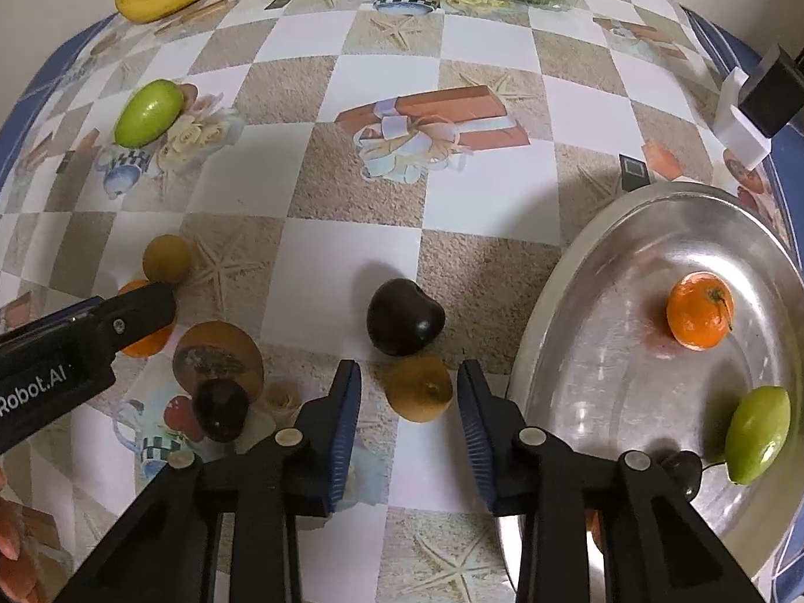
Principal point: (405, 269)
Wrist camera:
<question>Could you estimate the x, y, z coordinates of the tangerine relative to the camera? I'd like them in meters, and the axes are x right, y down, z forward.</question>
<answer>0.130, 0.014, 0.118</answer>
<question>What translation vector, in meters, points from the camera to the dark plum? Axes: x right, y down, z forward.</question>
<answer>0.000, 0.014, 0.129</answer>
